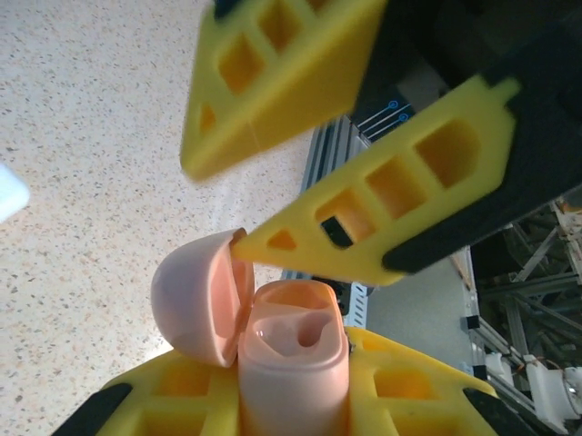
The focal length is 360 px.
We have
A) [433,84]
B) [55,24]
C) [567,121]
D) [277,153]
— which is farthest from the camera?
[277,153]

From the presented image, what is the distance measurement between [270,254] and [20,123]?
1.025ft

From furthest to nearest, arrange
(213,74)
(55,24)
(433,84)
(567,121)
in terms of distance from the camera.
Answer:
(55,24) > (433,84) > (213,74) > (567,121)

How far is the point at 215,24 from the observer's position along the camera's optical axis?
0.256ft

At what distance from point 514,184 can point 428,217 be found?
15 millimetres

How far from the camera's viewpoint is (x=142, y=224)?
330 mm

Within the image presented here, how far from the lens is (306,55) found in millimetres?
74

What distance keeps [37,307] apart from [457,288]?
0.828m

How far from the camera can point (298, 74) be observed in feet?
0.256

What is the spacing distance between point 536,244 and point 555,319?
0.770 m

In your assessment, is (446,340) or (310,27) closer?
(310,27)

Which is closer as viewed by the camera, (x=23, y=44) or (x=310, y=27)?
(x=310, y=27)

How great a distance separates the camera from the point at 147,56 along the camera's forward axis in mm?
404

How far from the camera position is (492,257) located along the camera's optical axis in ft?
11.320

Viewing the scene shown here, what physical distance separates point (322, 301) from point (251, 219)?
357 mm

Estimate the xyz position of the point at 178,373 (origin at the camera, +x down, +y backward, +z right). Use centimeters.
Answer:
(3.0, -6.6, -2.1)

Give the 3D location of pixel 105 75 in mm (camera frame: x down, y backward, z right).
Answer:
(-144, -356, -189)

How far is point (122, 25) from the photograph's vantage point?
15.46 inches

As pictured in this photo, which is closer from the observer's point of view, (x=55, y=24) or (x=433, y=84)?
(x=433, y=84)

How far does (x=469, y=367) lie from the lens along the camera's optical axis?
0.732 m

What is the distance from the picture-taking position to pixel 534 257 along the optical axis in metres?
3.399

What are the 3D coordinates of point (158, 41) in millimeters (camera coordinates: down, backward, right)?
(-213, -424, -160)
